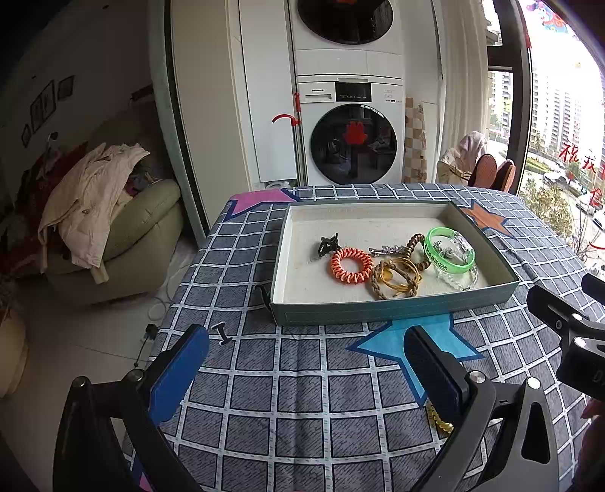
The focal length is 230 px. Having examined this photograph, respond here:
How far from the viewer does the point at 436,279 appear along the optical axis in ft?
0.831

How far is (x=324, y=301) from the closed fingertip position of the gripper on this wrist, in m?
0.117

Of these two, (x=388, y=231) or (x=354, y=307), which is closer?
(x=354, y=307)

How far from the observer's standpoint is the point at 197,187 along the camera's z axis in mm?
1000

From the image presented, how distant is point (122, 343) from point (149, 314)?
8.32 inches

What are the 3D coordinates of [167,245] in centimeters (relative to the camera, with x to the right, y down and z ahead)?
(-59.5, -6.0, 88.3)

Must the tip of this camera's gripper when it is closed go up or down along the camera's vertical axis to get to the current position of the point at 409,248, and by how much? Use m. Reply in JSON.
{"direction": "up", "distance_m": 0.049}

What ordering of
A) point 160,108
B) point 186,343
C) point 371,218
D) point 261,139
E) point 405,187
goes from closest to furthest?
point 186,343 → point 371,218 → point 405,187 → point 160,108 → point 261,139

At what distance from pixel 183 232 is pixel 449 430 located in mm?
1554

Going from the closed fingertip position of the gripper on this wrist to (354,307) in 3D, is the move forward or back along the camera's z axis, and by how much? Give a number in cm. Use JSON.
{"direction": "forward", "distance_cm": 7.3}

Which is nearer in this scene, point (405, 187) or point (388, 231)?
point (388, 231)

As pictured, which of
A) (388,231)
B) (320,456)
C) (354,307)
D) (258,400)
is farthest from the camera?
(388,231)

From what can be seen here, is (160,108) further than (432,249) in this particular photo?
Yes

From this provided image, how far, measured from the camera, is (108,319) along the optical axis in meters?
0.887

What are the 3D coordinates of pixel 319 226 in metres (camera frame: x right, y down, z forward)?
(0.023, -0.051, 0.364)

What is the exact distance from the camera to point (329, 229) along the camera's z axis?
1.165 feet

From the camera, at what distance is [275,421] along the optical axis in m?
0.152

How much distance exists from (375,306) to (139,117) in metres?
1.438

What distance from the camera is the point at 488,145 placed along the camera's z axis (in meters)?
0.736

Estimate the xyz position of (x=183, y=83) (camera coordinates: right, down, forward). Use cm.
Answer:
(-51.3, -74.1, 67.4)

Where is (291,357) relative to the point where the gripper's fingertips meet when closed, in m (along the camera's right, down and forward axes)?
(-0.012, 0.054, 0.068)

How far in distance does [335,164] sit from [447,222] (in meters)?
0.997

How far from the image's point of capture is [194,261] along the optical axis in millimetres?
323

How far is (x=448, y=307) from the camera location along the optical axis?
8.15 inches

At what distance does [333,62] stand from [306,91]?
0.223 metres

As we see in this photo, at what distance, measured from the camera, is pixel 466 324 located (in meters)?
0.198

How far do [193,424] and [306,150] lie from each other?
1272mm
